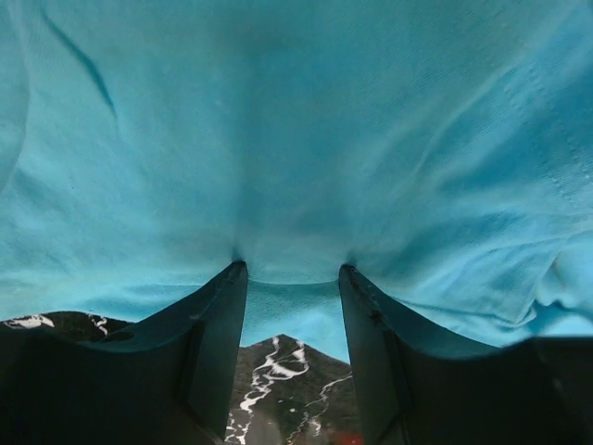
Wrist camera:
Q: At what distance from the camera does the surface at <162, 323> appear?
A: 0.083 m
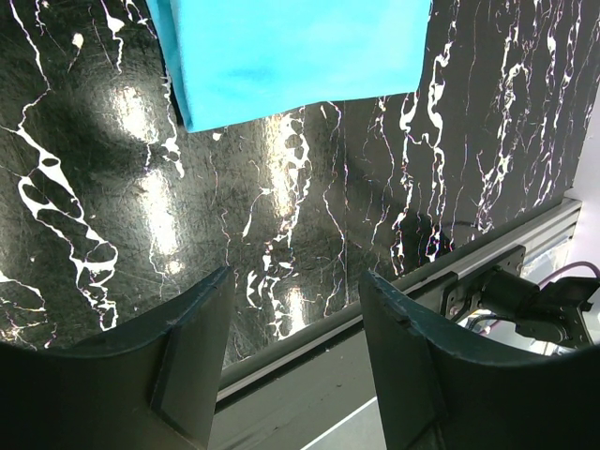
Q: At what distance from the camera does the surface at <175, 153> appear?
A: 0.234 m
